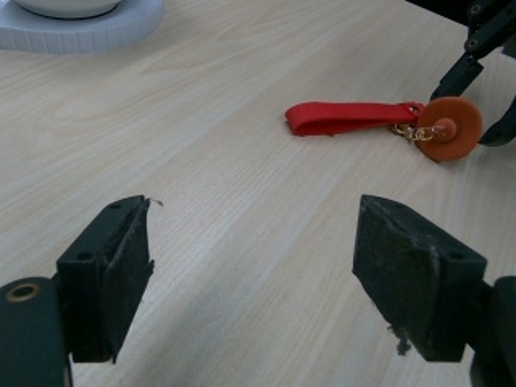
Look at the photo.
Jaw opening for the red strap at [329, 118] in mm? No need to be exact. About 17 millimeters.
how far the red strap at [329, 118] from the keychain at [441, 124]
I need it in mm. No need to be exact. About 71 millimeters.
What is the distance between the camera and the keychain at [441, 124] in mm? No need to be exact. About 222 millimeters.
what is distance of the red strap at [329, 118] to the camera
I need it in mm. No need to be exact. About 225 millimeters.
